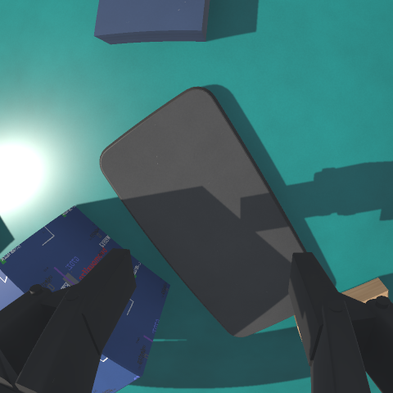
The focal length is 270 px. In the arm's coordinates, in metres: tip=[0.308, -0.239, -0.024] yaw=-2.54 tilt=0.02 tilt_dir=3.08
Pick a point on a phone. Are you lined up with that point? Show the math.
Phone: at (207, 210)
Spot straight below the gripper: (215, 229)
Gap right in the picture ≈ -0.003 m
Gap up in the picture ≈ 0.012 m
Picture right, in the arm's axes = (cos(yaw), sin(yaw)) = (cos(-2.54), sin(-2.54)) = (-0.824, -0.566)
Picture up, in the arm's axes = (-sin(yaw), cos(yaw)) = (0.566, -0.824)
Move = gap right × picture right + gap up × picture up = -0.003 × (-0.824, -0.566) + 0.012 × (0.566, -0.824) = (0.009, -0.008) m
Target = tip + move = (0.308, -0.239) + (0.009, -0.008) = (0.317, -0.247) m
Length of the move = √(0.009² + (-0.008)²) = 0.012 m
Lined up (within 0.02 m)? 0.012 < 0.02, so yes
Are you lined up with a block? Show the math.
Block: at (151, 20)
Spot straight below the gripper: (215, 229)
Gap right in the picture ≈ -0.028 m
Gap up in the picture ≈ 0.108 m
Picture right, in the arm's axes = (cos(yaw), sin(yaw)) = (cos(-2.54), sin(-2.54)) = (-0.824, -0.566)
Picture up, in the arm's axes = (-sin(yaw), cos(yaw)) = (0.566, -0.824)
Move = gap right × picture right + gap up × picture up = -0.028 × (-0.824, -0.566) + 0.108 × (0.566, -0.824) = (0.084, -0.073) m
Target = tip + move = (0.308, -0.239) + (0.084, -0.073) = (0.392, -0.312) m
Length of the move = √(0.084² + (-0.073)²) = 0.111 m
Lined up (within 0.02 m)? 0.111 ≥ 0.02, so no
